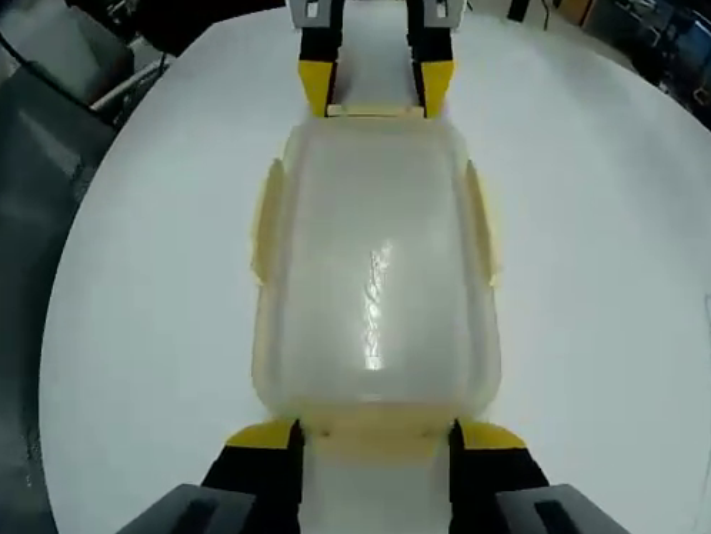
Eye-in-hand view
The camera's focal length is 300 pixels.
How far does the camera sit from the surface at 153,274? I need it in cm. Spell it out. fifteen centimetres
In this image, which is closer: the surface at 568,229 or the surface at 356,107? the surface at 568,229
Can you tell how far the surface at 533,110 is from the camera? I need it in cm. Spell it out. twenty centimetres
At what distance from the camera does the surface at 508,263 appear? I need it in cm. Spell it out. fourteen centimetres
How far away from the viewer does the surface at 149,490 sit? I need it in cm. Spell it out. ten centimetres
In this picture, how far from the camera is the surface at 393,483? I need it in cm. Spell it out. eleven centimetres
